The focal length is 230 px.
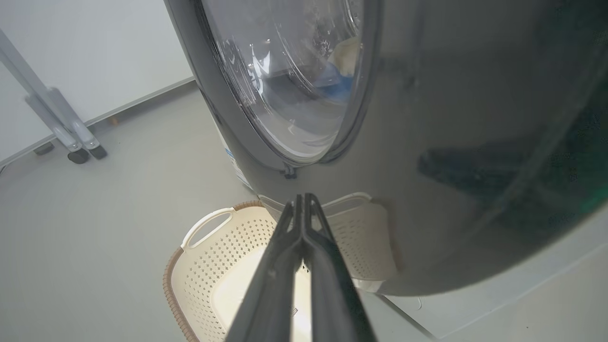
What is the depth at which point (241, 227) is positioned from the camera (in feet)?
1.582

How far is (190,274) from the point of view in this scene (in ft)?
1.379

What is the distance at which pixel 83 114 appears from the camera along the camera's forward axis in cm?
91.1

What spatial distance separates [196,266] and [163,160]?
506mm

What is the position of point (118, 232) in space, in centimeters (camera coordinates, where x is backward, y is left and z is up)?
(-60.4, 48.0, -15.9)

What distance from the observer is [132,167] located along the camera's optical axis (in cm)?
78.1

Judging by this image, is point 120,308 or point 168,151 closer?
point 120,308

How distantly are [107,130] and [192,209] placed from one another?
2.191ft

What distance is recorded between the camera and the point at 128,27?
84.4 cm

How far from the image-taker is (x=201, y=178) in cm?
72.3

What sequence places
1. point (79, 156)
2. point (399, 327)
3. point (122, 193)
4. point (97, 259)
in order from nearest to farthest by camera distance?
point (399, 327) < point (97, 259) < point (122, 193) < point (79, 156)

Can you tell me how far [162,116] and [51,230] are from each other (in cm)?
56.6

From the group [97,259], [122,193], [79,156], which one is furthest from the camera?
[79,156]

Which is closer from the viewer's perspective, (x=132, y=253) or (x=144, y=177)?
(x=132, y=253)

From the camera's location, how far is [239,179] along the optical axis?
0.711 meters

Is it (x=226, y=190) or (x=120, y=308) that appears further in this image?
(x=226, y=190)

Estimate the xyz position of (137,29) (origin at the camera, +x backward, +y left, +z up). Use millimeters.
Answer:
(-865, 623, 538)

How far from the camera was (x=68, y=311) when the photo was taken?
46.7cm

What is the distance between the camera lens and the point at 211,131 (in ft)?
2.944

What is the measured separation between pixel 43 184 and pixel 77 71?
41.7 cm

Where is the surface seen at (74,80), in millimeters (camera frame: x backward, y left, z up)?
(-832, 838, 335)

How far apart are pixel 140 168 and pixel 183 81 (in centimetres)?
53.3

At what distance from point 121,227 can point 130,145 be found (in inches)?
15.67
